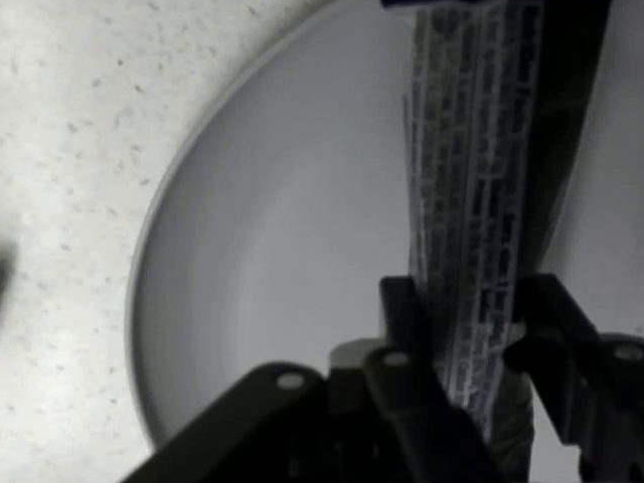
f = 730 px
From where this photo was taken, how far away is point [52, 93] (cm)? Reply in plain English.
The distance between the lens and point [52, 93] is 21.6cm.
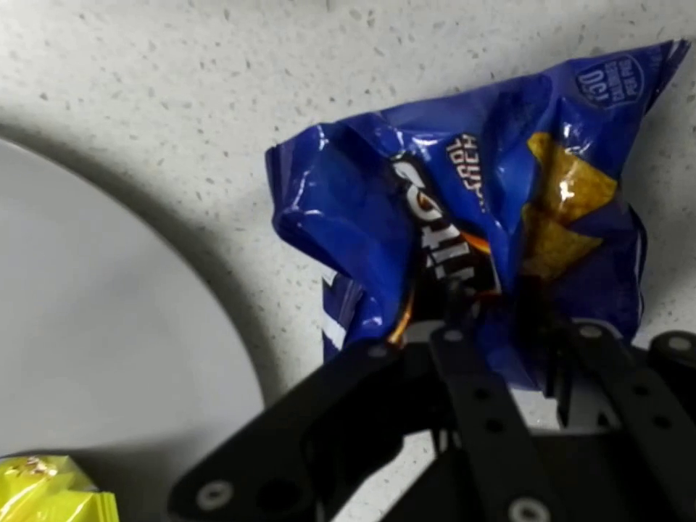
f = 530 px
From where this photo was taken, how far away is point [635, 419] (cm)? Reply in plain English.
The distance between the lens and point [635, 419] is 8.4cm.
